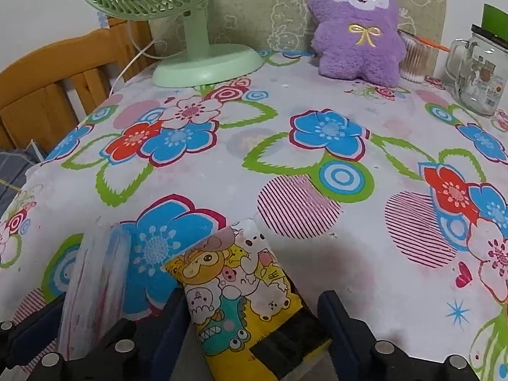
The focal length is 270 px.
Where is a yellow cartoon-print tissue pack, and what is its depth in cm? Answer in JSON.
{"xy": [244, 303], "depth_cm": 10.7}
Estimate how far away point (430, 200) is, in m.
0.168
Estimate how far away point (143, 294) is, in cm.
13.6
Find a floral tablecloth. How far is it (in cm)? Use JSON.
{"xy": [300, 157], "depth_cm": 20.1}
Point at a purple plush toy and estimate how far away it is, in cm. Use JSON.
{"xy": [358, 24], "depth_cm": 25.2}
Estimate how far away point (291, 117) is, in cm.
24.1
